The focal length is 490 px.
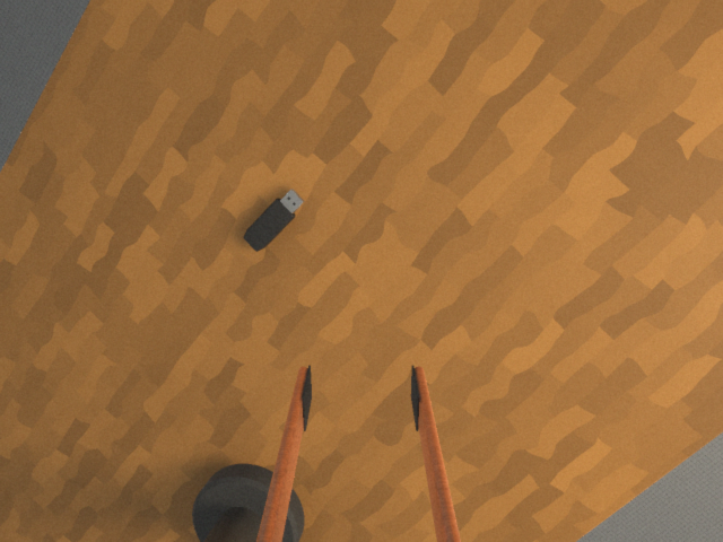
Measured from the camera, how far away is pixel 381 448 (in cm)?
36.9

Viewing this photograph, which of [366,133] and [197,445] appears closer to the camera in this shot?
[366,133]

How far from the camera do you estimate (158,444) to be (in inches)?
16.07

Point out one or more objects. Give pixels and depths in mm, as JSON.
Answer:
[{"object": "plug", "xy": [272, 220], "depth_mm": 338}]

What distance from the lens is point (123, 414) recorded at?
40.8cm

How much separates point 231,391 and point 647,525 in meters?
1.197

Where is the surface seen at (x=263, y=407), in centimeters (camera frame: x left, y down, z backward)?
(7.6, 10.6, -38.1)

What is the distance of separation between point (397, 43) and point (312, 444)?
0.293 meters

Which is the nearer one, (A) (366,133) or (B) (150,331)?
(A) (366,133)

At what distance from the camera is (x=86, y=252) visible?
380 mm

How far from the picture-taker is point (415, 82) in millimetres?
307

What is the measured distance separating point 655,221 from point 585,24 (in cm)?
12.5

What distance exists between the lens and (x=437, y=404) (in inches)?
13.89

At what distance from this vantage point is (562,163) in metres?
0.301

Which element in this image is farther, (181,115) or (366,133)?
(181,115)

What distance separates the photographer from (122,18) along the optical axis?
33.3 cm

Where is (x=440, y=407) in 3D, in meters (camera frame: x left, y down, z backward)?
(-0.057, 0.098, -0.353)

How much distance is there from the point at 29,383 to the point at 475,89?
429 mm
